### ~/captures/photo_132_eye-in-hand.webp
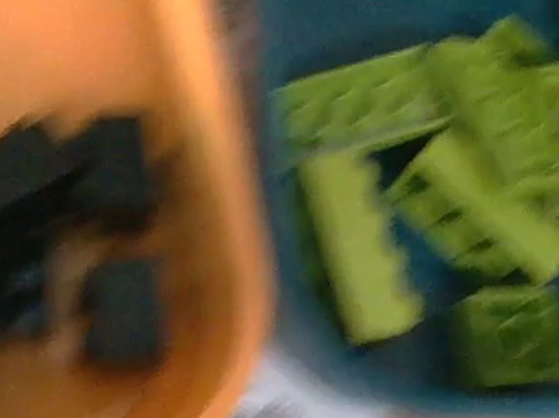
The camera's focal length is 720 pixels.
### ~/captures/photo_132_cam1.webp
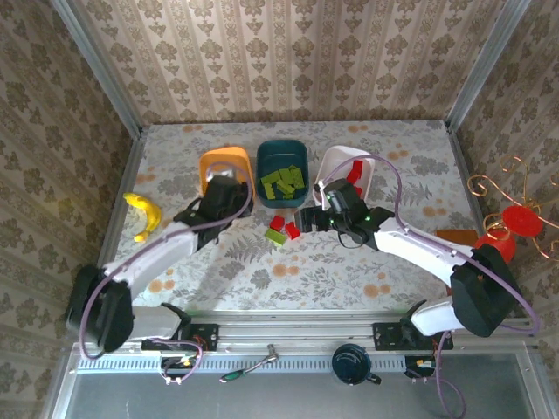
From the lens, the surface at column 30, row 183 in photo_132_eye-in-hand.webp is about 21.1 centimeters away.
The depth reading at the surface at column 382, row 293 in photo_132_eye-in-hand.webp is 22.9 centimeters.
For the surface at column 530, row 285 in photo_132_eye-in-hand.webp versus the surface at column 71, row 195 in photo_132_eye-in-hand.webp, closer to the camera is the surface at column 71, row 195 in photo_132_eye-in-hand.webp.
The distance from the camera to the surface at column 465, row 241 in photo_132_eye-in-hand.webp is 26.5 centimeters.
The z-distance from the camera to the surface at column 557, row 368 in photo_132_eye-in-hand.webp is 24.5 centimeters.
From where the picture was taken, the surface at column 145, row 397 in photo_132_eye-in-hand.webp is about 22.2 centimeters away.
